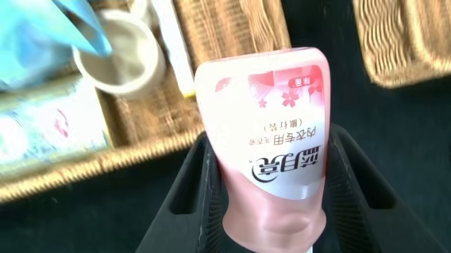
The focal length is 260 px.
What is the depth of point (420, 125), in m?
0.261
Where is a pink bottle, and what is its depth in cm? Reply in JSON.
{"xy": [264, 90], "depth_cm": 8.6}
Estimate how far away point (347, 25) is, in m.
0.249
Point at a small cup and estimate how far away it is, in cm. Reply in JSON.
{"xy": [125, 74], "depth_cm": 20.1}
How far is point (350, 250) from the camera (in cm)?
8.5
